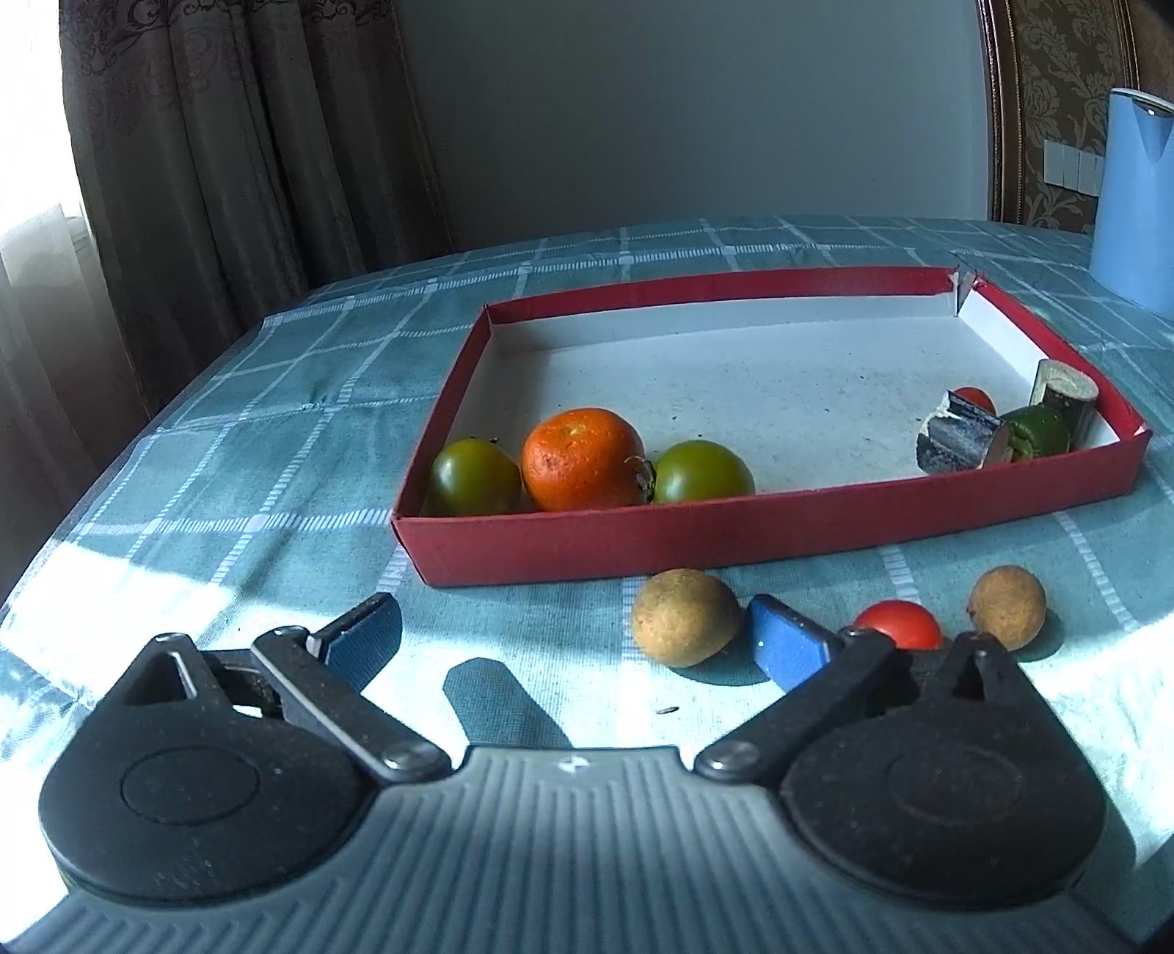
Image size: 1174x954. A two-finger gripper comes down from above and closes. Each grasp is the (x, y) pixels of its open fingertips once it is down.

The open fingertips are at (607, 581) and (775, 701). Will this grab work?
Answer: No

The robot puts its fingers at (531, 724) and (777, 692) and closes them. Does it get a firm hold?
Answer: No

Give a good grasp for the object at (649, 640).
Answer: [[608, 644], [754, 616]]

